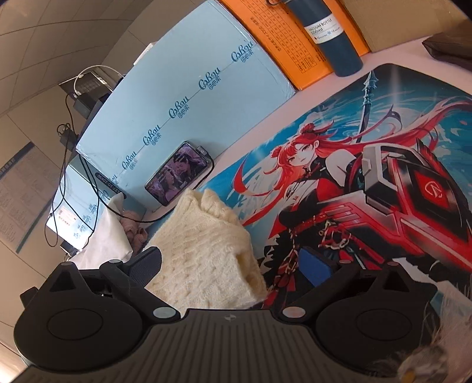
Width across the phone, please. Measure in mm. 75
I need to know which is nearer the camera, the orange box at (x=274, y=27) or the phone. orange box
